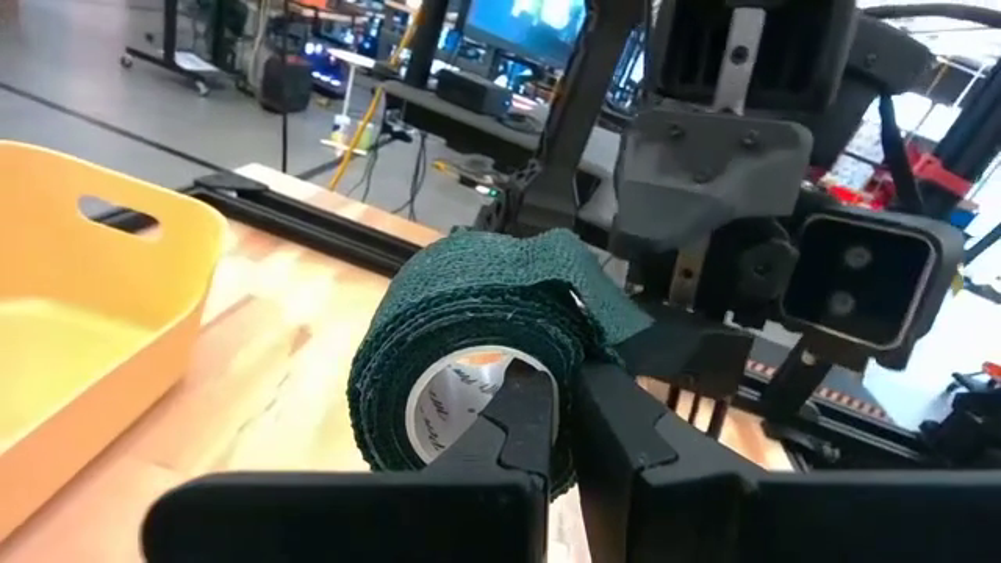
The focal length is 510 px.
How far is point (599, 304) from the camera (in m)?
0.10
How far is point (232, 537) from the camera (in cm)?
3.4
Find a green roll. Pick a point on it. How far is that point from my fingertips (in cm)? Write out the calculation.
Where the fingertips would meet: at (551, 374), depth: about 11.0 cm
Green roll: at (505, 294), depth: about 9.7 cm
Ahead = object depth - fingertip depth = 9.7 - 11.0 = -1.3 cm
Right of the fingertips: about -1.0 cm
Down from the fingertips: about -1.7 cm
Distance = sqrt(ahead^2 + right^2 + down^2) = sqrt((-1.3)^2 + (-1.0)^2 + (-1.7)^2) = 2.4 cm
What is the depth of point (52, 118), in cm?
269.9
